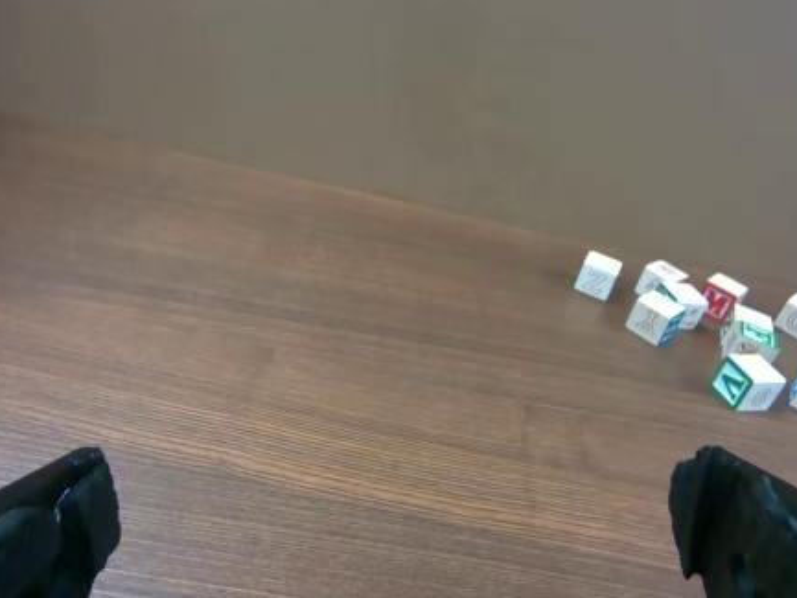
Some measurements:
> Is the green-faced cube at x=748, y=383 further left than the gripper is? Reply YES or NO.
NO
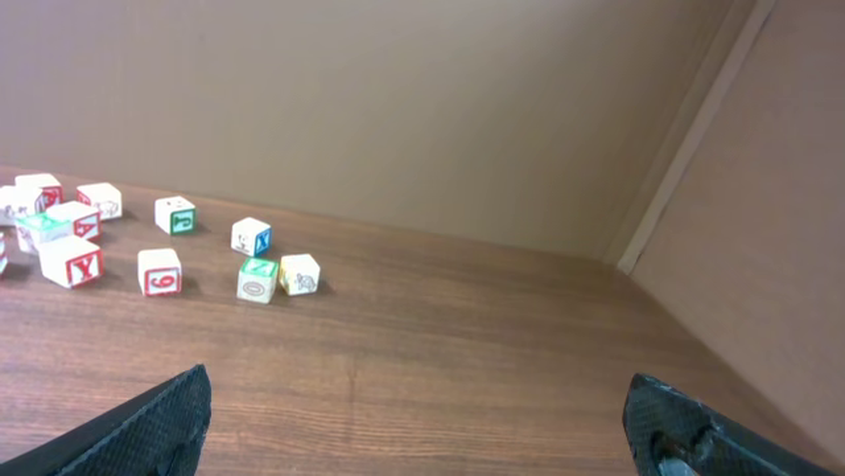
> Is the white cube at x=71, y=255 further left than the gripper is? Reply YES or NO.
YES
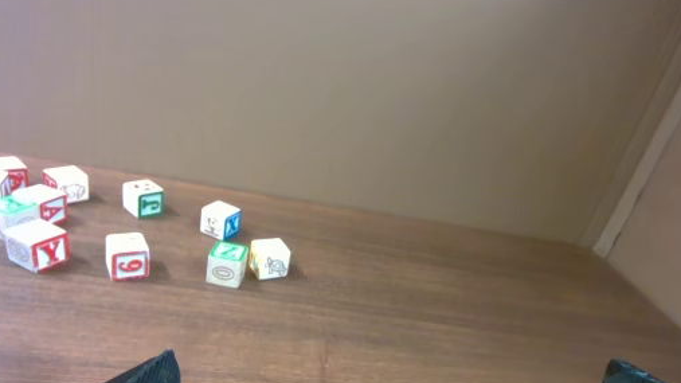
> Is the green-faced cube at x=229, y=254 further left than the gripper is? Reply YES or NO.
YES
